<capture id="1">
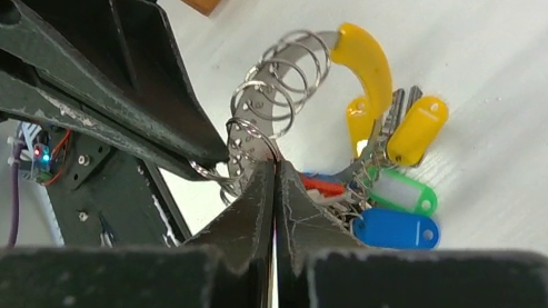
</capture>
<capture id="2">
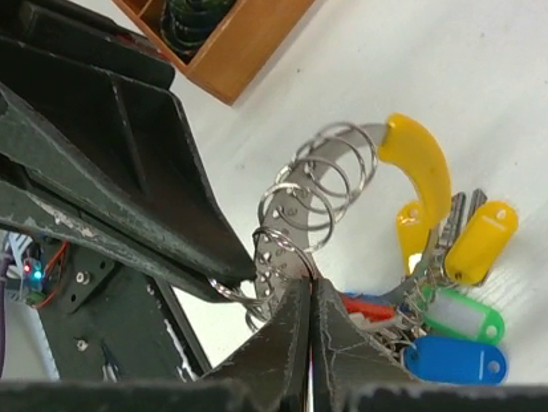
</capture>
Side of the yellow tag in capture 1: right.
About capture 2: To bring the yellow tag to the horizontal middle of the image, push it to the left.
